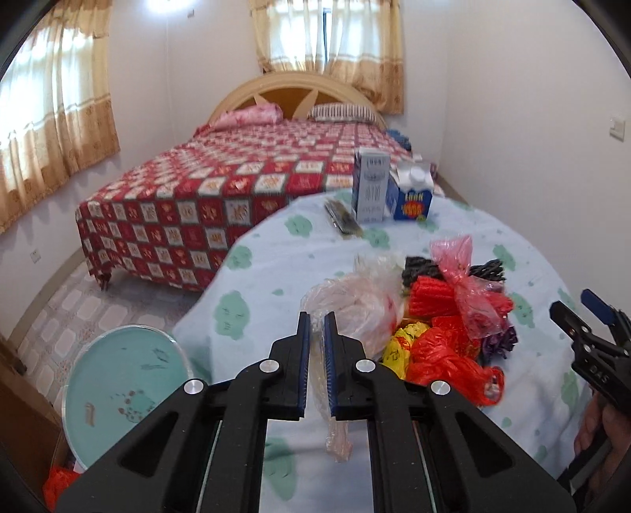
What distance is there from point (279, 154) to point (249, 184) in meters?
0.285

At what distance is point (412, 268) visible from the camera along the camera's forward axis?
0.248m

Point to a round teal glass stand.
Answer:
[118,391]

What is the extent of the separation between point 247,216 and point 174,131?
8.814 feet

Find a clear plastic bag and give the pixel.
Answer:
(355, 304)

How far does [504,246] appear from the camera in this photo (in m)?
0.364

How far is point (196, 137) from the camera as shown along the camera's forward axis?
1.756 m

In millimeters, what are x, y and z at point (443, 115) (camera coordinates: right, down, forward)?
(1340, -1527, 1981)

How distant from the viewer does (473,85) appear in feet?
4.232

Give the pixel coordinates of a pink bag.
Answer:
(458,272)

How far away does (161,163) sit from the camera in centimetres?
107.4

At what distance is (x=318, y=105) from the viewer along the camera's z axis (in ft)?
6.849

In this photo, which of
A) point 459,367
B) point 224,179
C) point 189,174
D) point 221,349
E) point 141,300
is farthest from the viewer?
point 141,300

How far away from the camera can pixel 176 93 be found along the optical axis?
204.8 centimetres

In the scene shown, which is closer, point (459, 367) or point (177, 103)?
point (459, 367)

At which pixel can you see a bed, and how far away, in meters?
(221, 190), 0.653 meters

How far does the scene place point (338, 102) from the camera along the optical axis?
2.062 metres

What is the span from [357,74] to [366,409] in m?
2.667

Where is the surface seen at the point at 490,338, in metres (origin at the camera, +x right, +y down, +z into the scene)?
(0.183, 0.083, 0.199)

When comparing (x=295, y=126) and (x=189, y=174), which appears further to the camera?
(x=295, y=126)

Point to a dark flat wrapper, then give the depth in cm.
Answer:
(343, 217), 42.6 cm

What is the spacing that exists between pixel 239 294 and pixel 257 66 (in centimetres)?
267.7
